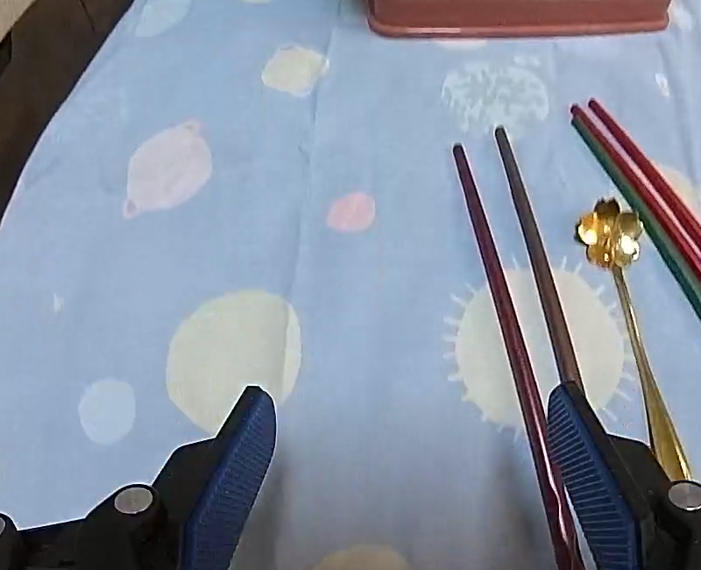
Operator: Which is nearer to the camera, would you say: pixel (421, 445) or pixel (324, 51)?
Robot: pixel (421, 445)
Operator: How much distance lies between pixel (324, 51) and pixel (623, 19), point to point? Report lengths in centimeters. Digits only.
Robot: 17
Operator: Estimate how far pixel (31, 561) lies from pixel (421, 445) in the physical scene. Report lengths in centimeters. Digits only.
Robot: 12
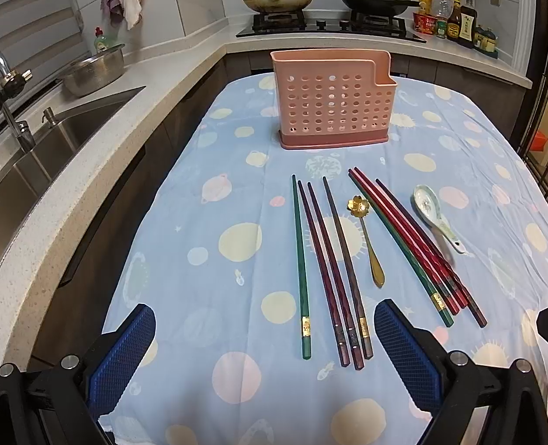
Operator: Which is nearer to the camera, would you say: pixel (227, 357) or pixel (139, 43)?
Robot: pixel (227, 357)
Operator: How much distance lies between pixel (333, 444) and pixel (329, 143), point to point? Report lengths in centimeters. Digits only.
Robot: 39
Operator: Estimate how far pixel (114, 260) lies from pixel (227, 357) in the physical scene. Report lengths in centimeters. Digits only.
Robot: 28
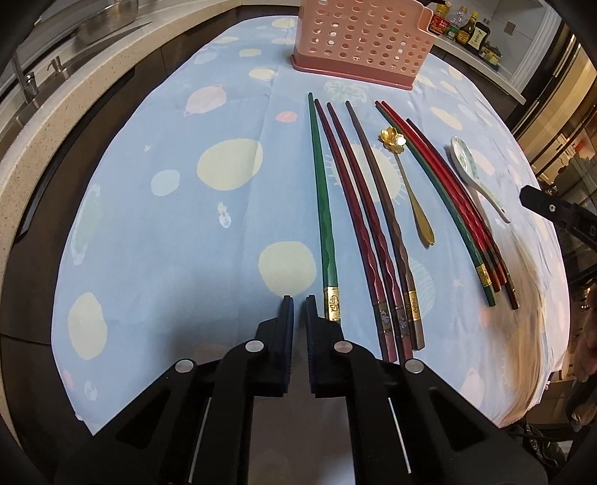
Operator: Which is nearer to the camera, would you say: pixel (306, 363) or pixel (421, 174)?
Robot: pixel (306, 363)
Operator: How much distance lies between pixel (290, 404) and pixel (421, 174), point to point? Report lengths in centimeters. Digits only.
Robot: 21
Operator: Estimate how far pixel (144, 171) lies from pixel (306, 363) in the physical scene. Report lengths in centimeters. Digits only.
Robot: 18
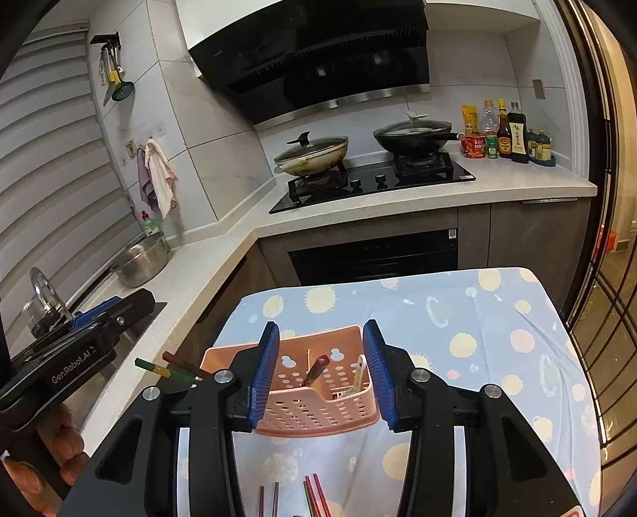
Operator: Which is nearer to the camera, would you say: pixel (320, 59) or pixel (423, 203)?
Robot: pixel (423, 203)
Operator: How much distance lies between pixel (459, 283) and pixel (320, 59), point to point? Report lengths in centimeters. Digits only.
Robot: 98
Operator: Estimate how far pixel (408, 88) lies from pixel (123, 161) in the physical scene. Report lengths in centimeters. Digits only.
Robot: 132
